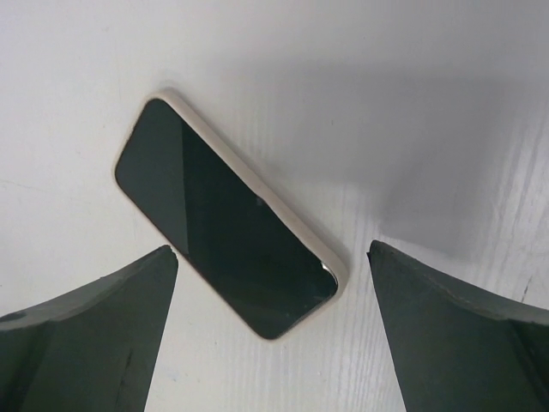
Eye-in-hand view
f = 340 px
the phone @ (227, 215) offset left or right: Left by 0.025 m
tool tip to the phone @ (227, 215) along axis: 0.036 m
